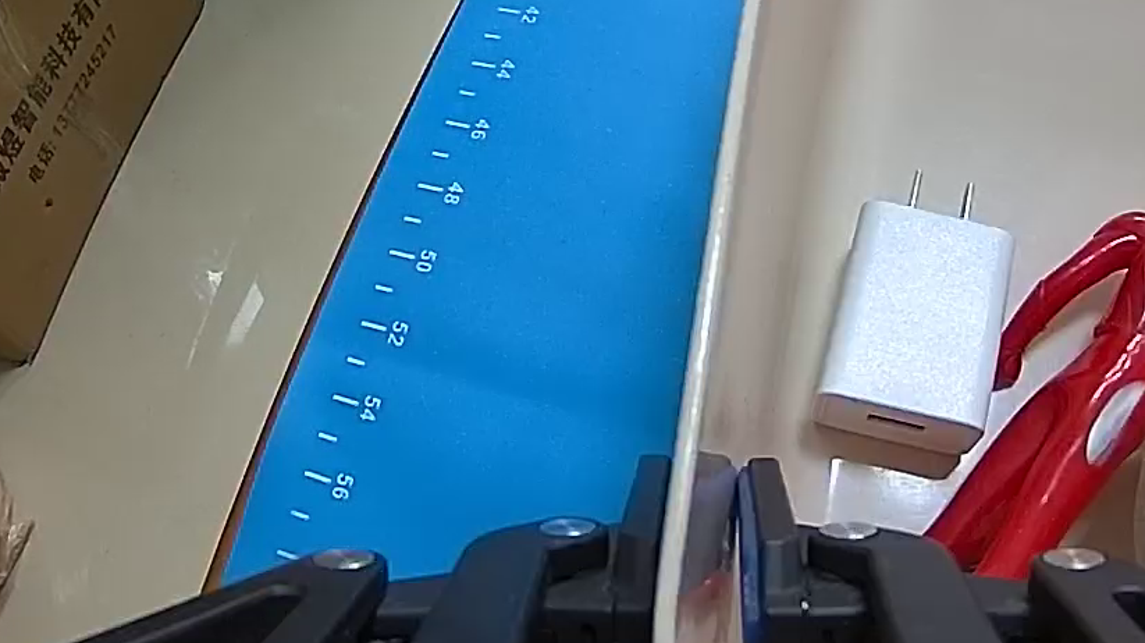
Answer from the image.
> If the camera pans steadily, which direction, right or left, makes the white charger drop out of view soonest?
left
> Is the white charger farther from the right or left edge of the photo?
left
